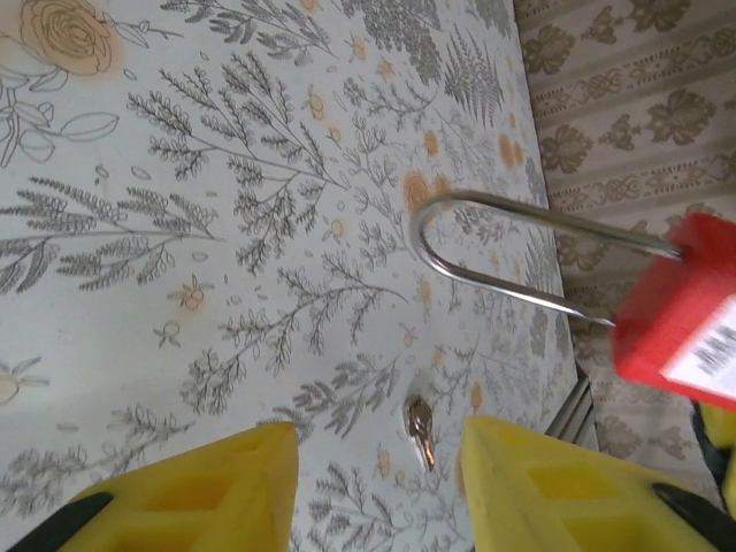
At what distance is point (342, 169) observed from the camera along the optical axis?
256 millimetres

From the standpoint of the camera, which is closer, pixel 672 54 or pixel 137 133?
pixel 137 133

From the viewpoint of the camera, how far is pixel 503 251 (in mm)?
442

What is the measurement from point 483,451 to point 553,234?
1.873ft

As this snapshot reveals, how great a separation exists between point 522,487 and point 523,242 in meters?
0.462

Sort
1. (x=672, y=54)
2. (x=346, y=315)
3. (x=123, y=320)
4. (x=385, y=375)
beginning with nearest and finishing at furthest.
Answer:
(x=123, y=320), (x=346, y=315), (x=385, y=375), (x=672, y=54)

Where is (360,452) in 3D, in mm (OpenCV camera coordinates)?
(-6, 94, 239)

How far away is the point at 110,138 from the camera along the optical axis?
15.5 centimetres

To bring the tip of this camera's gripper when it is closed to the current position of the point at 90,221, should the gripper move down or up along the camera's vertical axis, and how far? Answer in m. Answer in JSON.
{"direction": "up", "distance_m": 0.053}

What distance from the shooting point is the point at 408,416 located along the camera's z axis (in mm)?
275

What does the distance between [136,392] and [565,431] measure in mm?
520

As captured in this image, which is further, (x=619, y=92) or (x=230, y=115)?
(x=619, y=92)

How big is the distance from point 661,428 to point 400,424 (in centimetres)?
52.7

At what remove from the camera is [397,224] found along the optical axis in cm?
29.4

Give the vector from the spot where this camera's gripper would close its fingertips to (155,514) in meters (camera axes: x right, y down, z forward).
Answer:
(-0.031, -0.003, -0.034)

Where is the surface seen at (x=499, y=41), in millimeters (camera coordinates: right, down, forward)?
(149, -274, 518)

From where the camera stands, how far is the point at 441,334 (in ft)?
1.062

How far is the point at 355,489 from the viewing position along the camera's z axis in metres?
0.232

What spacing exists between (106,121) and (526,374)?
0.418m

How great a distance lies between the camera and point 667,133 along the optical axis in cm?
55.8

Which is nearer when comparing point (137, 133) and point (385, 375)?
point (137, 133)

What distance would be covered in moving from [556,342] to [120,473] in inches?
20.01

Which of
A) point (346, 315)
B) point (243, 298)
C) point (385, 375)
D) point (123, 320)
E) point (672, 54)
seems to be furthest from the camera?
point (672, 54)

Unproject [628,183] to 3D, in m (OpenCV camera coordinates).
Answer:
(0.341, -0.124, 0.590)

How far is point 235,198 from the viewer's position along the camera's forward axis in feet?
0.636

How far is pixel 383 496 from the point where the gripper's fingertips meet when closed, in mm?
179

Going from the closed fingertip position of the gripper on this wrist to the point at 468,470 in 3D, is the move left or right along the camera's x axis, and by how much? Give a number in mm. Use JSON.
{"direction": "right", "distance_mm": 18}
